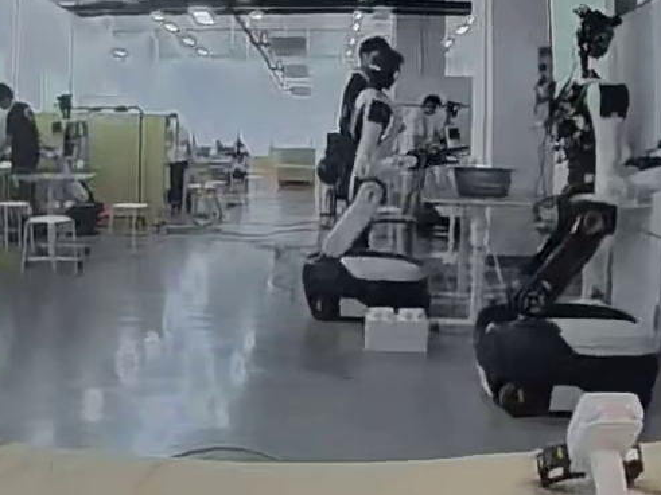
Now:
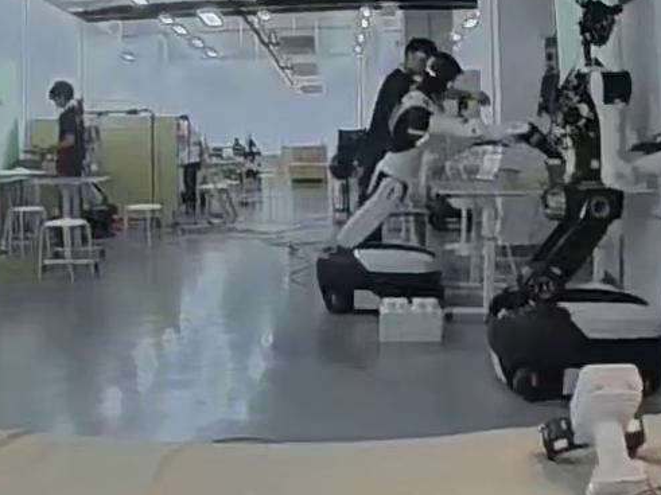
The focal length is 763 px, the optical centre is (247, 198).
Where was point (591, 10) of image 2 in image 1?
[590, 21]
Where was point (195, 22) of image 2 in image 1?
[187, 20]
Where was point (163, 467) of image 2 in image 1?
[145, 485]
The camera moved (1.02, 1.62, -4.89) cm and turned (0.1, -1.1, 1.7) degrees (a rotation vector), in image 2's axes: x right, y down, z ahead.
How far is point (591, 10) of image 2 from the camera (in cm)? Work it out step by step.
In image 1: (590, 21)
Lens distortion: too large to triangulate
Depth ≈ 275.3 cm
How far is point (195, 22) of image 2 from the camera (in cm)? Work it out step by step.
In image 1: (187, 20)
Lens distortion: small
Without the rotation = (187, 20) rotated by (-0.1, 1.1, -1.7) degrees = (197, 23)
Parallax in x = 197 - 195 = 2 px, too small to triangulate
Depth ≈ 805.3 cm
